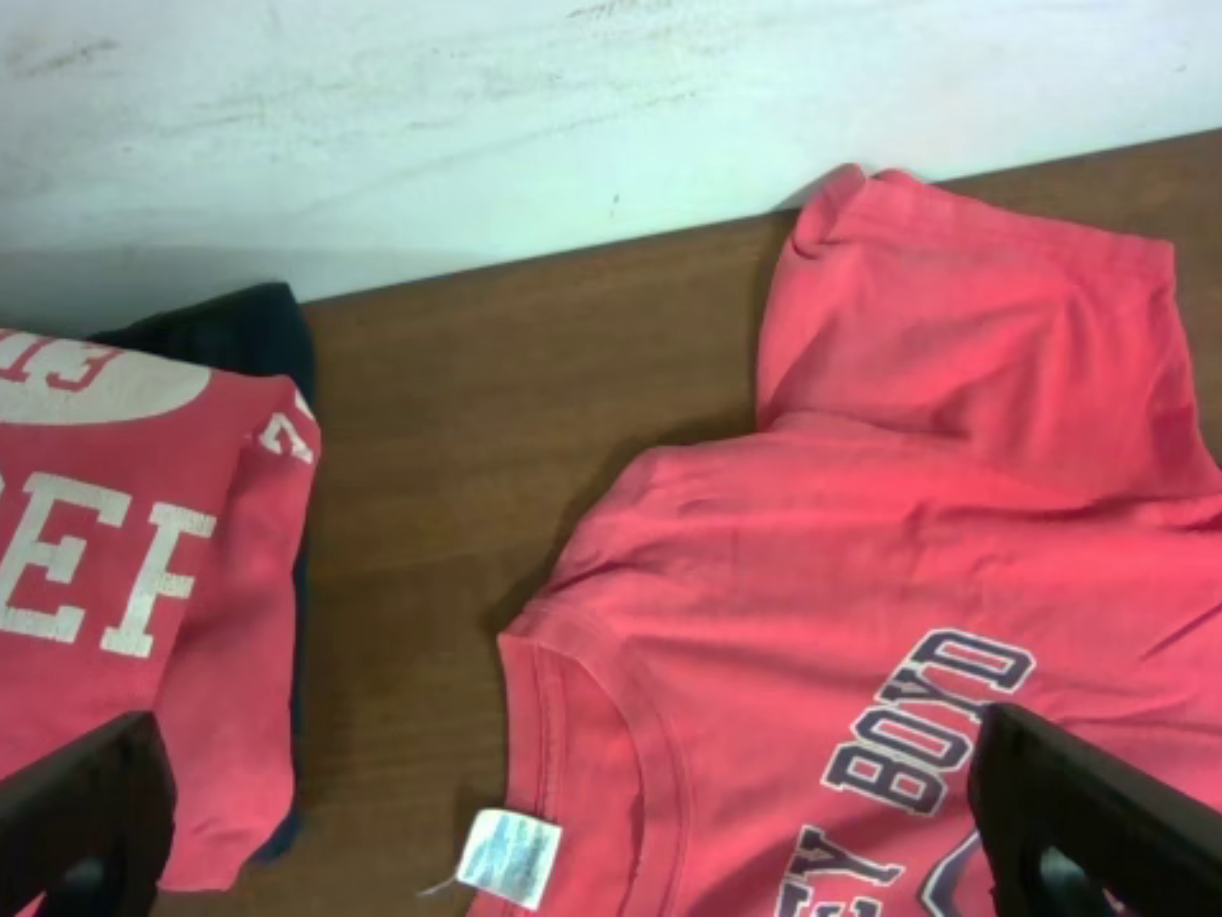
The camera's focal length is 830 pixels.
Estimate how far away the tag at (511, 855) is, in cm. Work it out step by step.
True size ≈ 3.7 cm
Edge pixels: (466, 838), (550, 870)
Size in the image = √((550 - 466)² + (870 - 838)²) = 90 px
Distance = focal length × true size / size in the image = 830 × 3.7 / 90 = 34.1 cm
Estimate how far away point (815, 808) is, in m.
0.34
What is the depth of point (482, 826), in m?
0.34
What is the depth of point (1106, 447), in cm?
37.7
